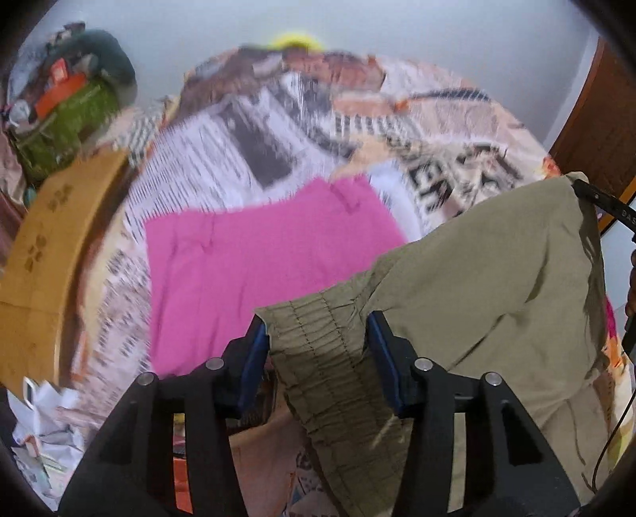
### Need the farther of the spot at pixel (200, 374) and the spot at pixel (111, 296) from the camera.
The spot at pixel (111, 296)

### I want to know how far the spot at pixel (278, 70) is from the camera. I need it in millimetres.
About 334 millimetres

### Compared with the spot at pixel (397, 150), is the spot at pixel (398, 136) closer to the camera?
Nope

### What's the range from the camera to the spot at pixel (175, 135) (millimetres)?
About 286 millimetres

